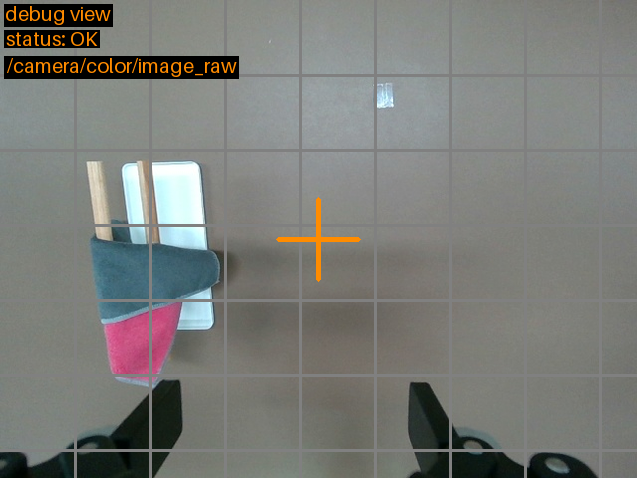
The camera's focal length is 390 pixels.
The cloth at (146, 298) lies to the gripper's left.
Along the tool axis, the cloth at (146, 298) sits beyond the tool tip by 0.271m.
